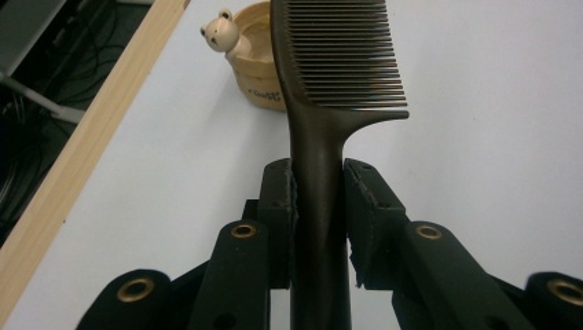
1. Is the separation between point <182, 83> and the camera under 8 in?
No.
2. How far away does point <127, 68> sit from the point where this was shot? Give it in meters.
0.43 m.
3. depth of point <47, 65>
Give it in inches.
64 in.
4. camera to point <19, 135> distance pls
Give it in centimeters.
120 cm.
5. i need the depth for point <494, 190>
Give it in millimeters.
232 mm.
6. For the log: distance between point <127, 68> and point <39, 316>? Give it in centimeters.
32 cm.
